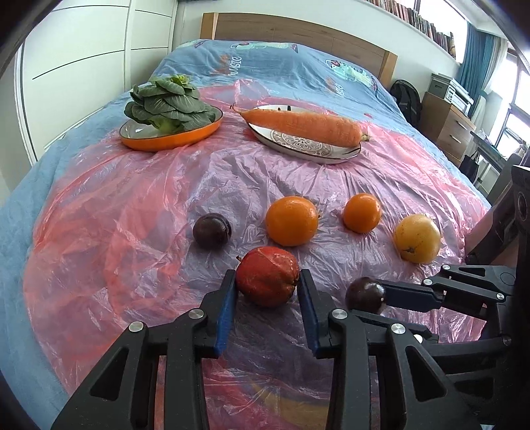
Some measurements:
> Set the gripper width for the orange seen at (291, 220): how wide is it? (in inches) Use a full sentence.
The physical width of the orange seen at (291, 220) comes out to 1.6 inches.
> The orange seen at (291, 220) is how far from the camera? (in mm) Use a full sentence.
In this image, the depth of the orange seen at (291, 220) is roughly 147 millimeters.
